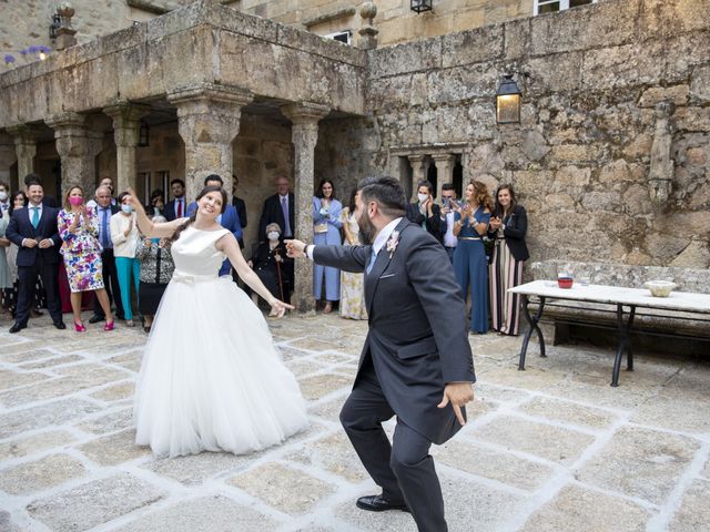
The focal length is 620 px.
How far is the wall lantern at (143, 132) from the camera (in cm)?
853.1
